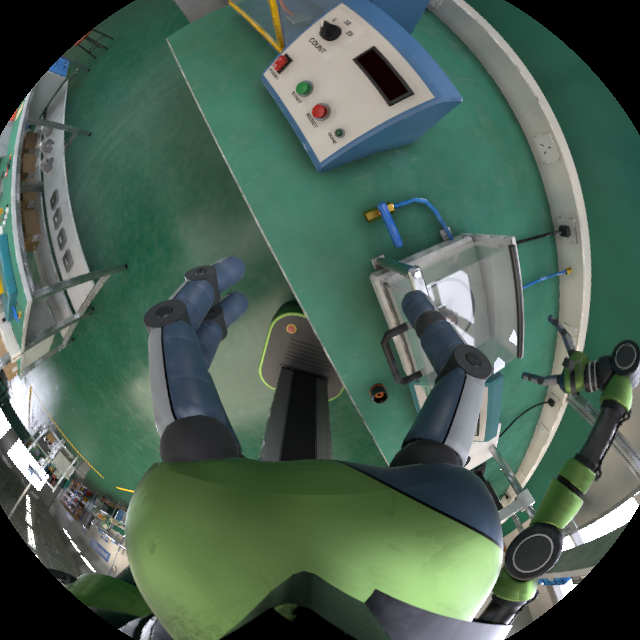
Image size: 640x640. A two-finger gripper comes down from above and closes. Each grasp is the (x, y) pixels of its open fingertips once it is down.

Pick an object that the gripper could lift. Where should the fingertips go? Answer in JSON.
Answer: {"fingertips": [[365, 384], [388, 390]]}

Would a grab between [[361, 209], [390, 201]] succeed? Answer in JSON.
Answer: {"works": false, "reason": "blocked"}

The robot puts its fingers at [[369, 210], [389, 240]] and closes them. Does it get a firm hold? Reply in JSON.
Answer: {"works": false, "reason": "finger_hits_object"}

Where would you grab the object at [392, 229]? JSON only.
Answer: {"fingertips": [[370, 231], [397, 216]]}

